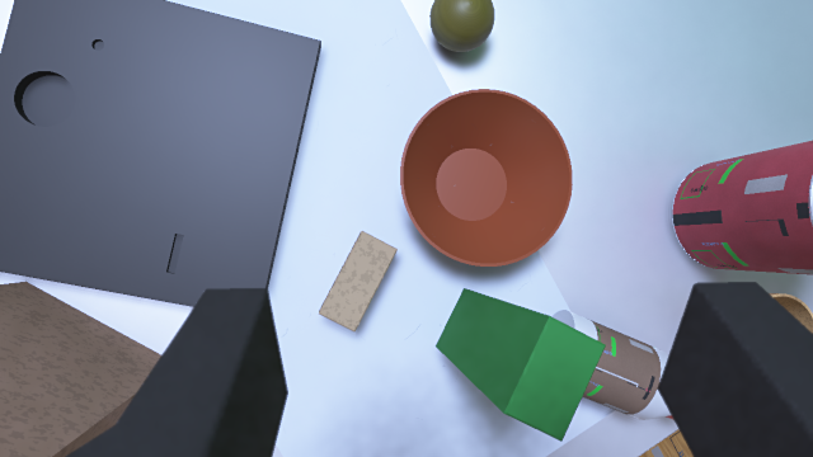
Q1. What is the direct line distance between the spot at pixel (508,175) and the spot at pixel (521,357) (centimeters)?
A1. 15.4 cm

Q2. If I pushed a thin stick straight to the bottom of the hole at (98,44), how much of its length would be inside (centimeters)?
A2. 0.3 cm

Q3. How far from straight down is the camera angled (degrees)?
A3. 8°

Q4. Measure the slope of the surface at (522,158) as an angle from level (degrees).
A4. 52°

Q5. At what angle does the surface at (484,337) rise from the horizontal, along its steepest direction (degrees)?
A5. 90°

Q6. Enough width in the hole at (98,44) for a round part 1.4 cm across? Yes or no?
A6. no

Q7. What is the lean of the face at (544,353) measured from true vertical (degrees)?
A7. 90°

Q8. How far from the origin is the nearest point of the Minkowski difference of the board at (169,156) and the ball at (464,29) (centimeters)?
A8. 6.7 cm

